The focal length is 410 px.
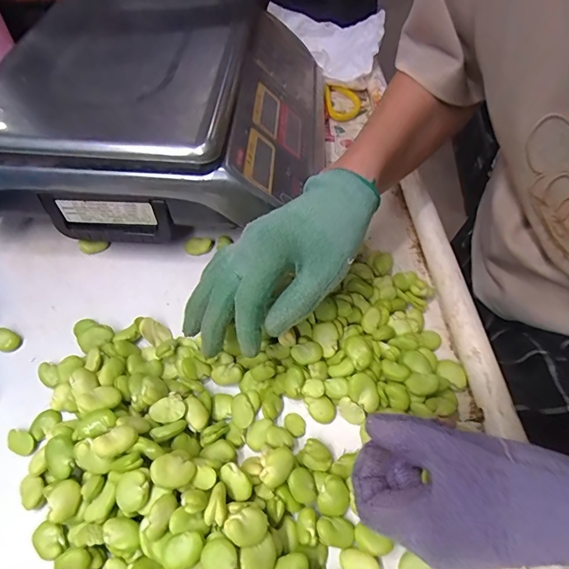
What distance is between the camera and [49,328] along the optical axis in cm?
36.0

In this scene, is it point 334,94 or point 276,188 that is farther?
point 334,94

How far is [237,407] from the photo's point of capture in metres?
0.305

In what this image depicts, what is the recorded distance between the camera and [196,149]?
12.98 inches

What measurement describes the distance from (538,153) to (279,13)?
1.744ft

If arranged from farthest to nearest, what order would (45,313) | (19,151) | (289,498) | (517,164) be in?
(45,313)
(19,151)
(517,164)
(289,498)

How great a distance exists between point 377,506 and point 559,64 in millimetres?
259

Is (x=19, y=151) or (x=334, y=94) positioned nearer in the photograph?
(x=19, y=151)

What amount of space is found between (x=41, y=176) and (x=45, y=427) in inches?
7.97

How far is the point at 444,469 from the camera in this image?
20.1 cm

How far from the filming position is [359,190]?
0.963 ft

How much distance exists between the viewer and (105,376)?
0.985 feet

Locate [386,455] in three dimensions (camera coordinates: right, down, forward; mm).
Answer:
(59, 99, 237)

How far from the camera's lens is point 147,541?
22.7cm

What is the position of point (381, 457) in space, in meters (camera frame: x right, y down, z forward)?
(0.056, 0.101, 0.237)

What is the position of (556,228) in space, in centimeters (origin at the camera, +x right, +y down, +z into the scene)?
(17.9, -3.6, 28.2)

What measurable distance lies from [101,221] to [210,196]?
0.108 m

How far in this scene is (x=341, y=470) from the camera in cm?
28.3

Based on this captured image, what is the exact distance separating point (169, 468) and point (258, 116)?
1.100ft

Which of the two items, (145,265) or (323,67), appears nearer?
(145,265)

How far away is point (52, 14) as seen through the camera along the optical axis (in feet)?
1.532

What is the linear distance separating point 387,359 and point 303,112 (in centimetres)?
31.9

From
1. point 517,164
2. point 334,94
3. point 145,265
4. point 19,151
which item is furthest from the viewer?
point 334,94
